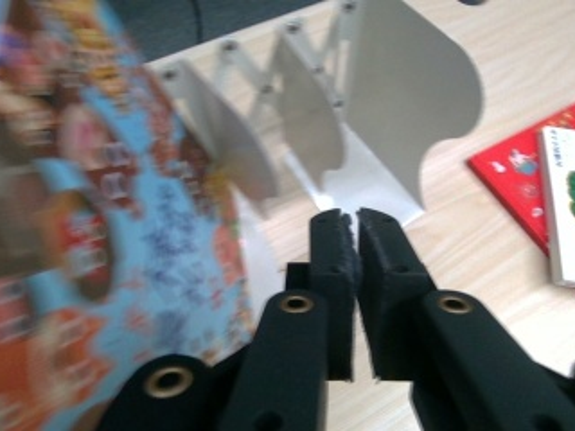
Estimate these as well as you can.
Q1. closer one? point (x=293, y=166) / point (x=389, y=112)
A1. Point (x=389, y=112)

Q2. Which is the closer of the two, point (x=268, y=334) or point (x=466, y=230)?
A2. Point (x=268, y=334)

Q3. which one is more distant point (x=541, y=175) or point (x=302, y=336)
A3. Point (x=541, y=175)

